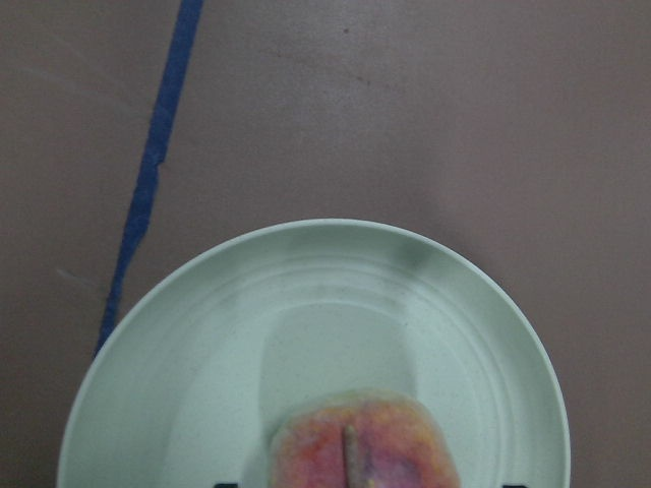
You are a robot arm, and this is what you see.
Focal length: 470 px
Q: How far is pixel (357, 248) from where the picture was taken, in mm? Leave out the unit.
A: 218
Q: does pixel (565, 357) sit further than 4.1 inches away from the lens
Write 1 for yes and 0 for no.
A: 1
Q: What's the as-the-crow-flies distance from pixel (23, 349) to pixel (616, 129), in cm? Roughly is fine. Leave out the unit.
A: 33
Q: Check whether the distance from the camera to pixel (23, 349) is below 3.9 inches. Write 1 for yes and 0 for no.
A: 0
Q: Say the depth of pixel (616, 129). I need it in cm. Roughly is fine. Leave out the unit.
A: 27
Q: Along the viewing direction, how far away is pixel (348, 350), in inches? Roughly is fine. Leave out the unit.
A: 9
